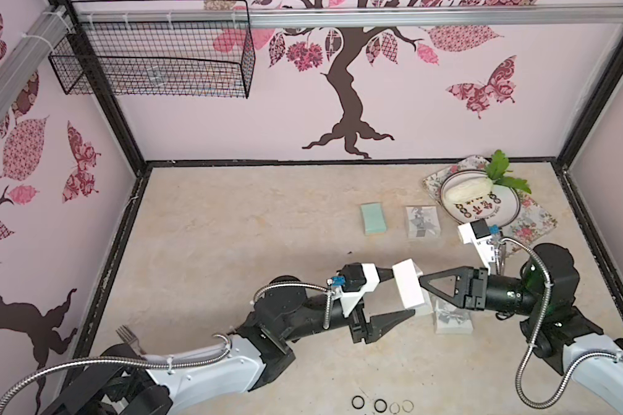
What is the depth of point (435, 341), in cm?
91.0
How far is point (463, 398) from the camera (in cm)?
84.0
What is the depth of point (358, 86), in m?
1.118
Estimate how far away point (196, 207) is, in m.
1.141
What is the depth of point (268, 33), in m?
0.996
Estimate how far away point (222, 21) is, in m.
0.926
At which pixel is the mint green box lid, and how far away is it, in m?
(373, 221), 1.074 m
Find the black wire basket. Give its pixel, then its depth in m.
(173, 48), 0.969 m
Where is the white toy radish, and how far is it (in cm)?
(497, 171), 116.1 cm
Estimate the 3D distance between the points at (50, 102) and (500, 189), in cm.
101.4
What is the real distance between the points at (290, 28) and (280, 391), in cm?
75.5
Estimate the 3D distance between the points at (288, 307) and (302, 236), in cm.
49.3
